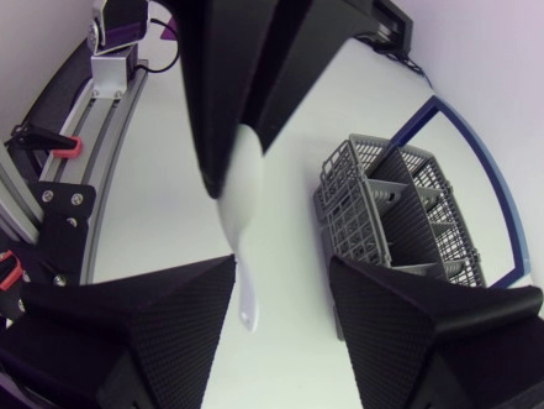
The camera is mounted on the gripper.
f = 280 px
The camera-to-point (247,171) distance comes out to 9 cm.
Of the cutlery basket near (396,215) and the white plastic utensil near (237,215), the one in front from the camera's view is the white plastic utensil.
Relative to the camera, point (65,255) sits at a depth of 21 cm.
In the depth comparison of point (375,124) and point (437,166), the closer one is point (437,166).
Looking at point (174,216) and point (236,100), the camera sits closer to point (236,100).
